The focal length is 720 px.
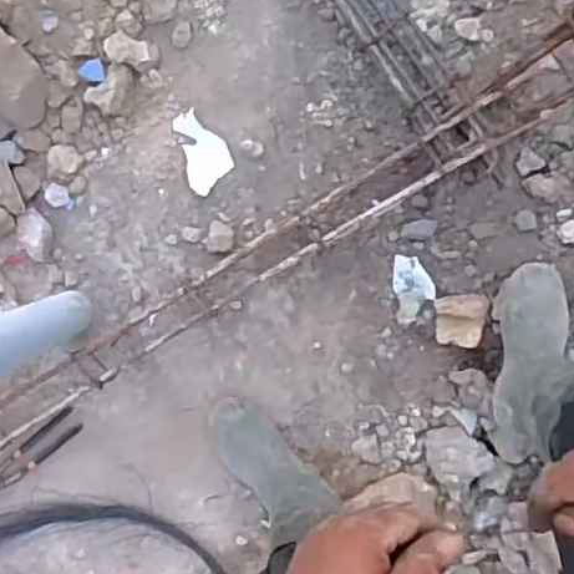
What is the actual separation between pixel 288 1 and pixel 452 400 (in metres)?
0.724

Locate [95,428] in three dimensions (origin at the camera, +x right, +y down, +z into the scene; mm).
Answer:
(-336, 248, 1254)

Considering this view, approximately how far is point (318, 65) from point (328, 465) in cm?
67.6

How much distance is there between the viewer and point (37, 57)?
112.5cm

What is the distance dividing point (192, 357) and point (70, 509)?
34.3cm

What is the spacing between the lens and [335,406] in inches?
50.00

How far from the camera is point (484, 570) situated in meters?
1.240

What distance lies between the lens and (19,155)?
1179 mm

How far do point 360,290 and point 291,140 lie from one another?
0.916 feet

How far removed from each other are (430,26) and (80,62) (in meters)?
0.580

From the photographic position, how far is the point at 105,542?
125.8 cm

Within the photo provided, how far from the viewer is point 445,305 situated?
122.4 cm

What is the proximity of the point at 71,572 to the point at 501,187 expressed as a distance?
974mm

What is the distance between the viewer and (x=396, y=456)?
126.8cm

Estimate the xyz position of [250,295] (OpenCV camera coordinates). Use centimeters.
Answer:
(-6.3, 1.4, 123.8)

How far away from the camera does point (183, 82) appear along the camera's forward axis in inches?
47.67

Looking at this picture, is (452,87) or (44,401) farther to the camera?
(44,401)

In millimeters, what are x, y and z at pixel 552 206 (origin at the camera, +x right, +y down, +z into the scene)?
(422, -133, 1220)

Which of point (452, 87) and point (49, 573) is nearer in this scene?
point (452, 87)

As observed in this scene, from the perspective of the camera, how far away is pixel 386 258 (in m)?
1.234

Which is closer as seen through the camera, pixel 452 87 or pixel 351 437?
pixel 452 87
